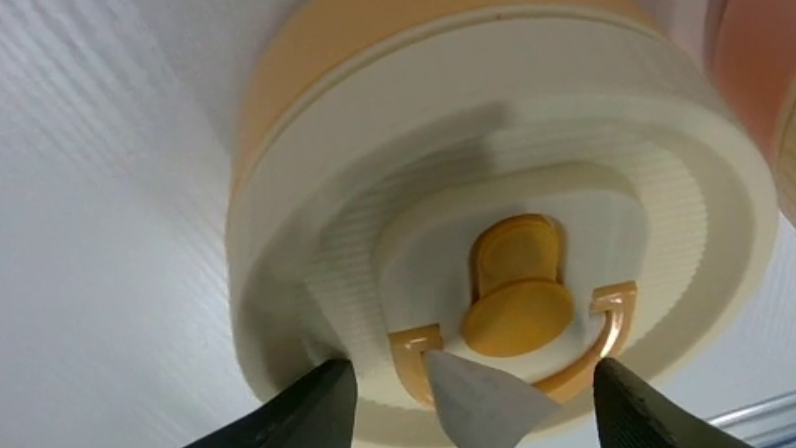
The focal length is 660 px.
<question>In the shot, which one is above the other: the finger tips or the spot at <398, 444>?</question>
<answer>The finger tips appear above the spot at <398, 444> in the shot.</answer>
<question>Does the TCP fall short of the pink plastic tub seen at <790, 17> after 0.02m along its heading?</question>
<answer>yes</answer>
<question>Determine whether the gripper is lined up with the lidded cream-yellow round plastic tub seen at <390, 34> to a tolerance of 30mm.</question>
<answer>no</answer>
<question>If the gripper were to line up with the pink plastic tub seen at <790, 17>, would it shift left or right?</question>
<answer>For the pink plastic tub seen at <790, 17>, it's right.</answer>
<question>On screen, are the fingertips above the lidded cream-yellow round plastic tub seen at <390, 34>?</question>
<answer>No.</answer>
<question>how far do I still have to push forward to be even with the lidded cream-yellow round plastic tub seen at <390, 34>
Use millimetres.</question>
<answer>Around 21mm forward.</answer>
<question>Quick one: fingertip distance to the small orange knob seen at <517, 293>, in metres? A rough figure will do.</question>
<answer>I estimate 0.03m.</answer>
